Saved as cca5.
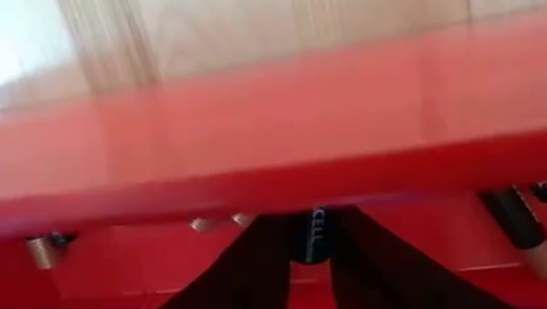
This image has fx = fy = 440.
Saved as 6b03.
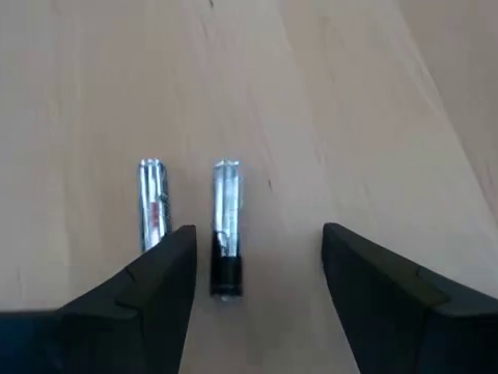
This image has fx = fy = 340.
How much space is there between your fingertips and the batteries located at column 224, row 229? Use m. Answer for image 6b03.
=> 0.014
